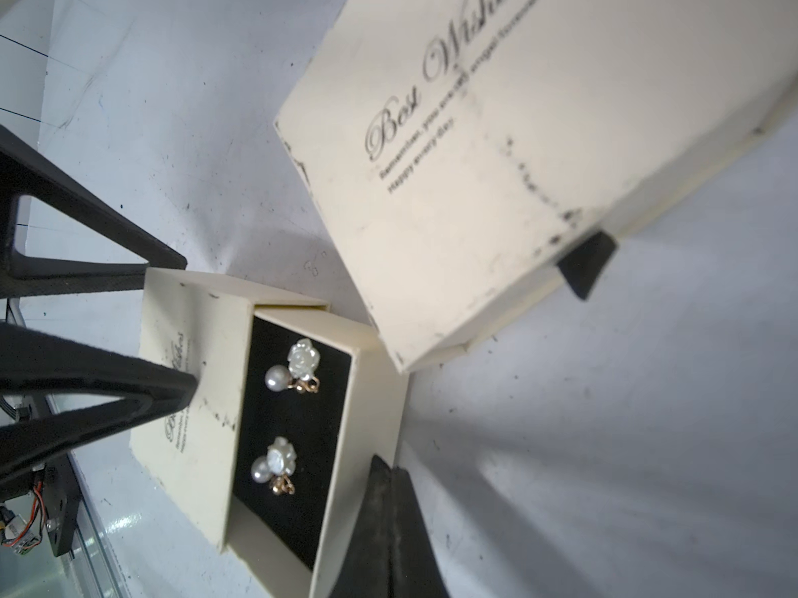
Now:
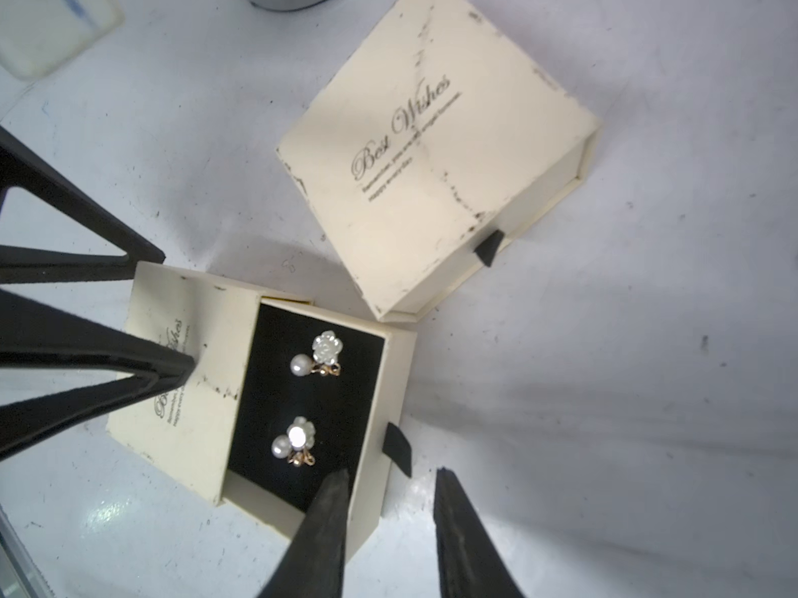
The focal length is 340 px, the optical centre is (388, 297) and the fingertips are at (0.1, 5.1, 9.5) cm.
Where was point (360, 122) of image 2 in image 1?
[379, 69]
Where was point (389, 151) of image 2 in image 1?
[419, 112]
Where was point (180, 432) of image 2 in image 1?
[186, 460]
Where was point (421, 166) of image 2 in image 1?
[469, 131]
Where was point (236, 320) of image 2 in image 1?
[231, 333]
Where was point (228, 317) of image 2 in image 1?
[223, 330]
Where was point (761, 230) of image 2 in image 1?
out of view
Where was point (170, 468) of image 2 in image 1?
[179, 500]
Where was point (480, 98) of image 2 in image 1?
out of view
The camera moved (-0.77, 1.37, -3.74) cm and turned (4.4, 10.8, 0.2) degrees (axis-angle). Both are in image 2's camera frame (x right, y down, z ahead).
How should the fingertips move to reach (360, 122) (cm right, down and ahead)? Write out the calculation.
Same point in image 1: (379, 69)
Lens distortion: small
Corrected for the turn = (379, 69) rotated by (-4.4, -10.8, -0.2) degrees = (315, 101)
Parallax in x = 315 − 360 = -45 px
Pixels from centre = 315 − 388 = -73 px
Depth = (focal length × move right − pixels from centre × move ahead) / parallax = (340 × (-0.77) − (-73) × (-3.74)) / (-45) = (-261.8 − 273.02) / (-45) = -534.82 / (-45) = 11.9 cm
Right of the camera ≈ -1.0 cm
Down from the camera ≈ -5.7 cm
From the fingertips = (right, down, depth) − fingertips = (-1.0, -5.7, 11.9) − (0.1, 5.1, 9.5) = (-1.1, -10.8, 2.4) cm
Between the fingers? no
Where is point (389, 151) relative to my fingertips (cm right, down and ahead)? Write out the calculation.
Same point in image 1: (419, 112)
Lens distortion: small
Corrected for the turn = (419, 112) rotated by (-4.4, -10.8, -0.2) degrees = (354, 144)
Parallax in x = 354 − 389 = -35 px
Pixels from centre = 354 − 388 = -34 px
Depth = (focal length × move right − pixels from centre × move ahead) / parallax = (340 × (-0.77) − (-34) × (-3.74)) / (-35) = (-261.8 − 127.16) / (-35) = -388.96 / (-35) = 11.1 cm
Right of the camera ≈ 0.1 cm
Down from the camera ≈ -4.4 cm
From the fingertips = (right, down, depth) − fingertips = (0.1, -4.4, 11.1) − (0.1, 5.1, 9.5) = (0.0, -9.5, 1.6) cm
Between the fingers? no
